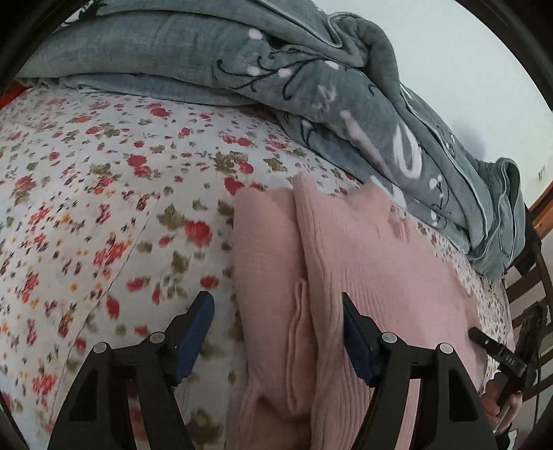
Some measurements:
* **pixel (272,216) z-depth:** 5 inches
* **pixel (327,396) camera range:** 3 inches
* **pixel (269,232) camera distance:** 5 inches
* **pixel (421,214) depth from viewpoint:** 13 inches
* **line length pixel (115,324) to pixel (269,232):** 4 inches
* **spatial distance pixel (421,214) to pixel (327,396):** 15 inches
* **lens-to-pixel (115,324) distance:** 3 inches
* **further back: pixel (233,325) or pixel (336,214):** pixel (336,214)
